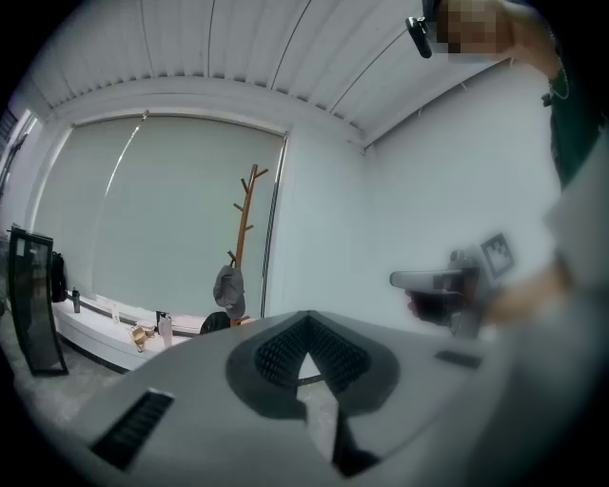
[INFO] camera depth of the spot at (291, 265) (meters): 1.084
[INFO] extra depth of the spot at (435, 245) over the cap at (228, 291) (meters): 0.324
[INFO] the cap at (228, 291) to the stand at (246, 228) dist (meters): 0.342
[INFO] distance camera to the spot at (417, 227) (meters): 1.052
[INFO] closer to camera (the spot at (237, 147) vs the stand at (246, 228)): stand at (246, 228)
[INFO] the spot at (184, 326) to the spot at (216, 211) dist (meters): 1.001
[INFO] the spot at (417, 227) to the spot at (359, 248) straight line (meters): 0.574
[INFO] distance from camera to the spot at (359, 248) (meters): 1.388
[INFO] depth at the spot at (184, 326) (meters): 0.872
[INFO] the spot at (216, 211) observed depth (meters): 1.050
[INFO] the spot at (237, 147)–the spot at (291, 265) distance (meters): 1.199
